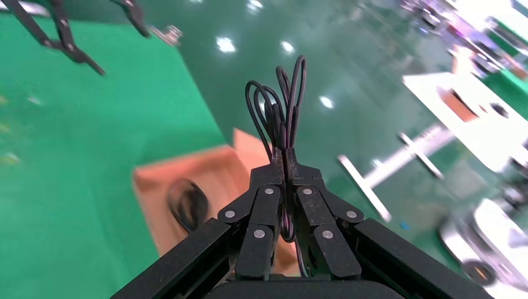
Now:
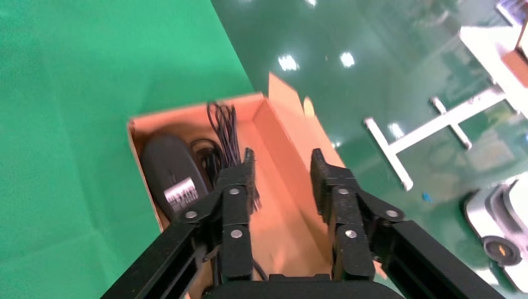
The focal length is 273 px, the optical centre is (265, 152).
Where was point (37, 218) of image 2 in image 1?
[67, 240]
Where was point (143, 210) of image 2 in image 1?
[142, 233]
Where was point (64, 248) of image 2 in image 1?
[86, 260]
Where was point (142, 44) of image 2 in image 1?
[140, 110]
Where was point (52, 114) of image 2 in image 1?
[76, 166]
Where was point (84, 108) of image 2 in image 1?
[99, 160]
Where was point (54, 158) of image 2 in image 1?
[78, 197]
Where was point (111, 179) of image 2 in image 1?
[118, 211]
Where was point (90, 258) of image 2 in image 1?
[104, 267]
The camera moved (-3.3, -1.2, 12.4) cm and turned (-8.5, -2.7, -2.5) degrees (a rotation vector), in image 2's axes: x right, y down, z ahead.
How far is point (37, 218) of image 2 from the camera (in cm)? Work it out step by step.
In image 1: (67, 240)
Lens distortion: small
Corrected for the turn = (67, 240) rotated by (8.5, 2.7, 2.5) degrees = (89, 187)
Parallax in x = 89 - 37 = 52 px
Pixels from centre = 89 - 265 = -176 px
Depth = (focal length × move right - pixels from centre × move ahead) / parallax = (273 × (-3.3) - (-176) × 12.4) / 52 = (-900.9 - (-2182.4)) / 52 = 1281.5 / 52 = 24.6 cm
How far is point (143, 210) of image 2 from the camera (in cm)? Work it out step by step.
In image 1: (142, 233)
Lens distortion: small
Corrected for the turn = (142, 233) rotated by (8.5, 2.7, 2.5) degrees = (158, 185)
Parallax in y = 185 - 210 = -25 px
Pixels from centre = 185 - 152 = 33 px
Depth = (focal length × move down - pixels from centre × move ahead) / parallax = (273 × (-1.2) - 33 × 12.4) / (-25) = (-327.6 - 409.2) / (-25) = -736.8 / (-25) = 29.5 cm
